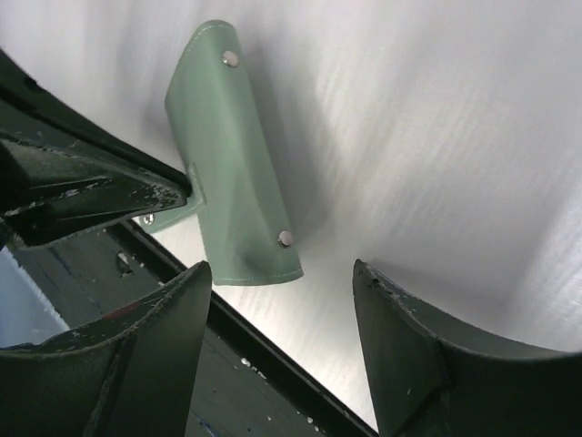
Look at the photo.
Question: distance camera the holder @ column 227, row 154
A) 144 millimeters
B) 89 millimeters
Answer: A

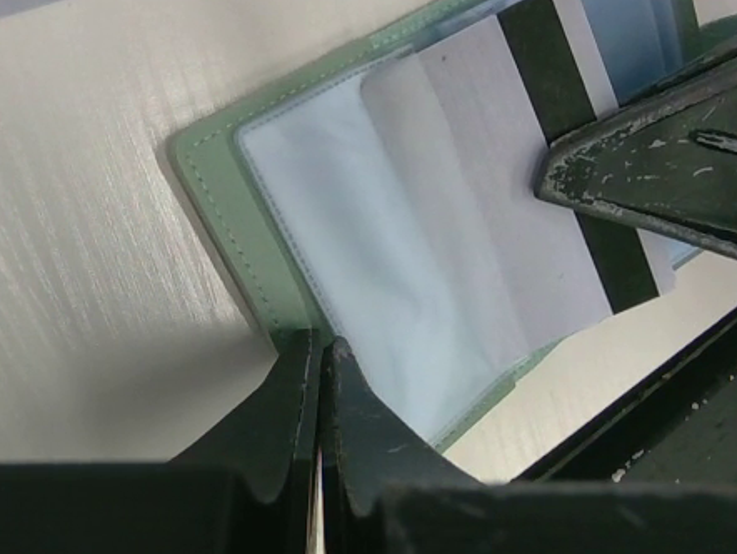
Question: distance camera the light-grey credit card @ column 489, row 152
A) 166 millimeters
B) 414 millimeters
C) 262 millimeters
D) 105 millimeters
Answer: A

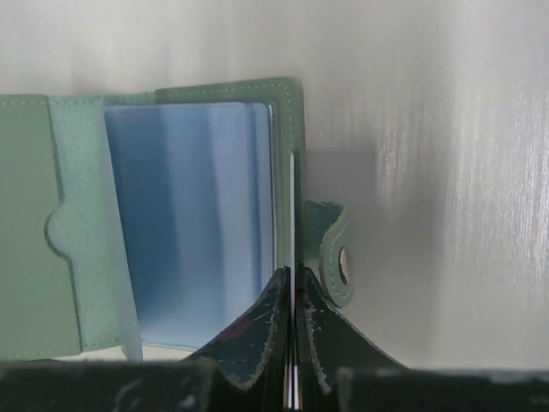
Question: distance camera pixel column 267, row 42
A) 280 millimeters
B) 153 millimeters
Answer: B

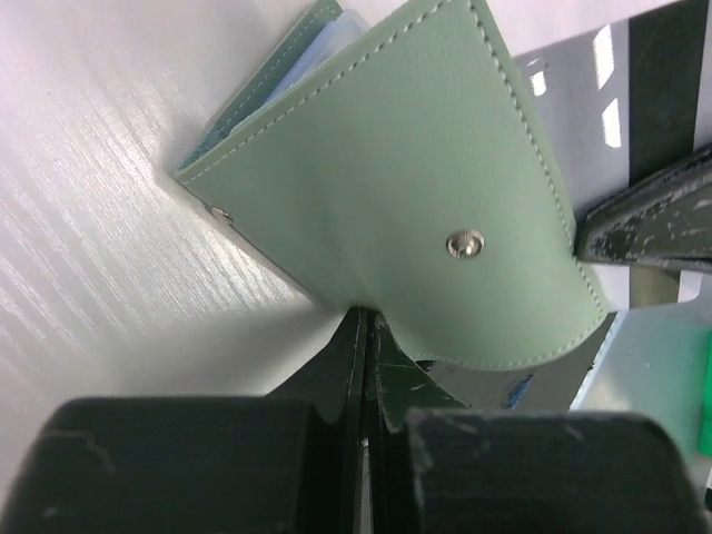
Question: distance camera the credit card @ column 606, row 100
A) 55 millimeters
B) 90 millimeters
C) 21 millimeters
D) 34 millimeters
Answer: B

